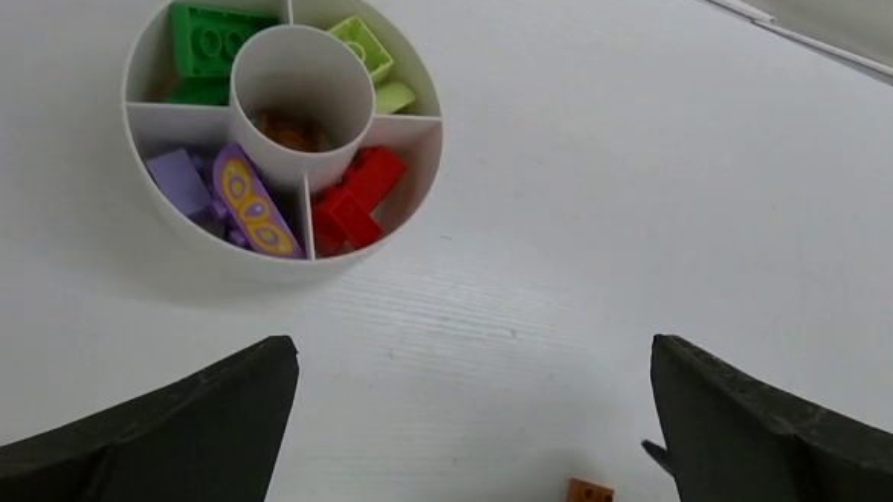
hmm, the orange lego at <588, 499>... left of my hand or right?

right

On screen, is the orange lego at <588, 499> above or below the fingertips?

below

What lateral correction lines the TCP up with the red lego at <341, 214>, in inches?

left 2.8in

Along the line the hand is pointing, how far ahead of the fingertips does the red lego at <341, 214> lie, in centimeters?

13.7cm

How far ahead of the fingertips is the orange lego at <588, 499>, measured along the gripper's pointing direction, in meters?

0.060m

